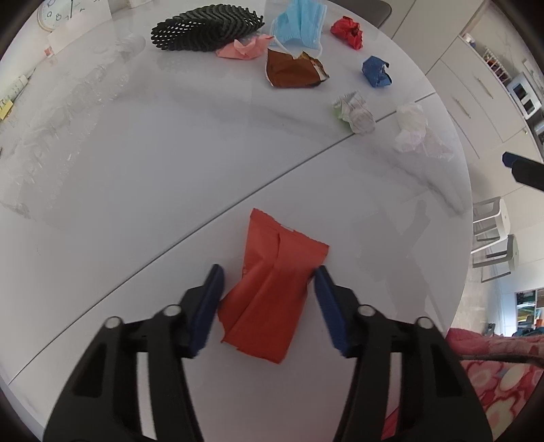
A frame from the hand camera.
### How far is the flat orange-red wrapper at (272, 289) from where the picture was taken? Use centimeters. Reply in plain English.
Approximately 10.6 centimetres.

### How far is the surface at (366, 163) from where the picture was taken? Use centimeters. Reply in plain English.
Approximately 16.5 centimetres.

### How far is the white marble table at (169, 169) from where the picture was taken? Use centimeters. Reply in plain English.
Approximately 13.9 centimetres.

